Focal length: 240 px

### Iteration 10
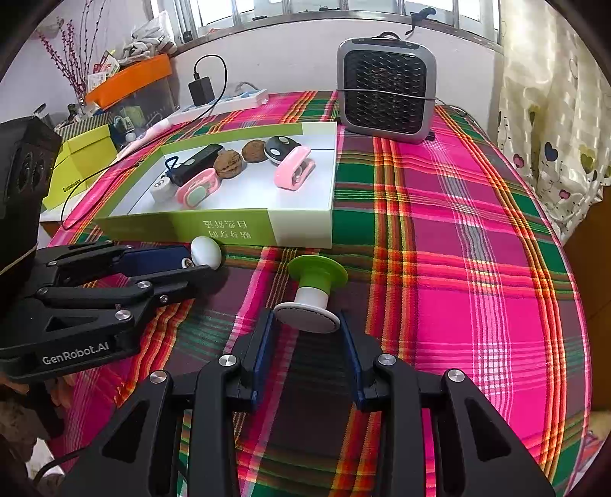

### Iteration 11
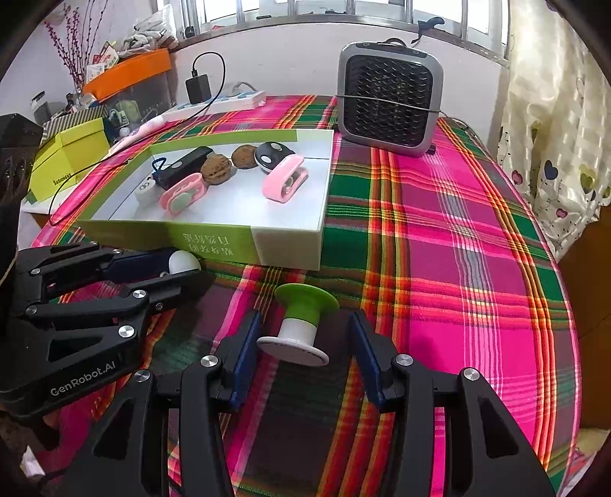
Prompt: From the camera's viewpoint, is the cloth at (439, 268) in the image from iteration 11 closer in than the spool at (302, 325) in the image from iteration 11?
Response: No.

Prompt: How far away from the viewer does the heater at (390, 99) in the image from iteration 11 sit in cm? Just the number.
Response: 19.5


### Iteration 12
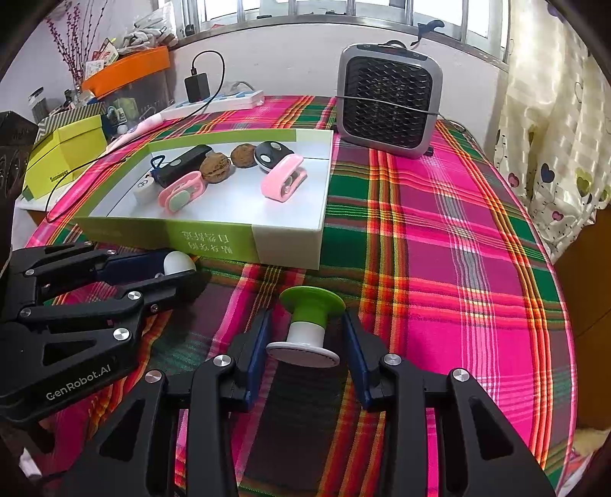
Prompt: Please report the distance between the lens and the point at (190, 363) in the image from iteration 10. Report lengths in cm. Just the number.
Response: 11.9

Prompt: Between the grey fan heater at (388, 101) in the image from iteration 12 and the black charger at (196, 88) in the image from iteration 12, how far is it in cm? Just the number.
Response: 42.1


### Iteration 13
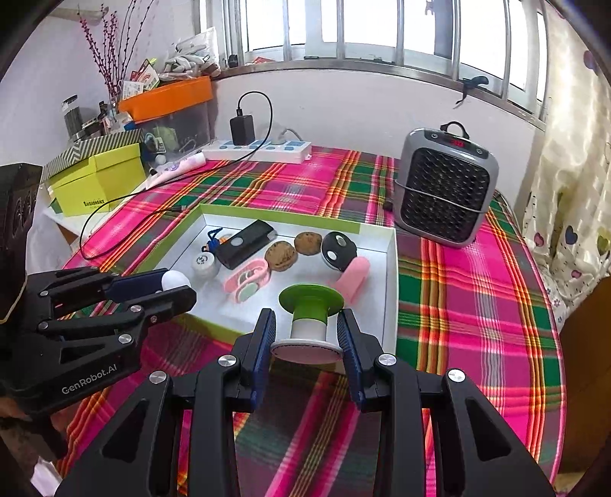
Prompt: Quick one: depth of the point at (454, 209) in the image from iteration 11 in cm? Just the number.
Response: 18.5

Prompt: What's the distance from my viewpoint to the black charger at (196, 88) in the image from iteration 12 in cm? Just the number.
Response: 37.7

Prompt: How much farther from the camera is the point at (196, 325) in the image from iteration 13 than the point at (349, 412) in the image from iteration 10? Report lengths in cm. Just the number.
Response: 7.7

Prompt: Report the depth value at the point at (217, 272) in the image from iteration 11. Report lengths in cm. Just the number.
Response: 15.0

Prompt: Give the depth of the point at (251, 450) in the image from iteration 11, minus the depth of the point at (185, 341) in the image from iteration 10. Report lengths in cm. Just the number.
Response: -4.5

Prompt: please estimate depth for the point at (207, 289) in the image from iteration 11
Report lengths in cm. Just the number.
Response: 14.0

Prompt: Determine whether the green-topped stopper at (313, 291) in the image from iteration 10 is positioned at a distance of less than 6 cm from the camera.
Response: No.

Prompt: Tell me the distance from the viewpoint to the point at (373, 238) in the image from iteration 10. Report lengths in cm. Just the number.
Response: 16.2

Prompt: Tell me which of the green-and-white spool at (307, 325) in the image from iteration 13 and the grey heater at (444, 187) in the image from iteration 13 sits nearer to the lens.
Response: green-and-white spool

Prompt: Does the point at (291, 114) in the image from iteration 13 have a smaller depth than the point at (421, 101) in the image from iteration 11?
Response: No.

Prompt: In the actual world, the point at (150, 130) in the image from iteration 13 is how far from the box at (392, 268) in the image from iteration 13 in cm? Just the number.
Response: 66.2

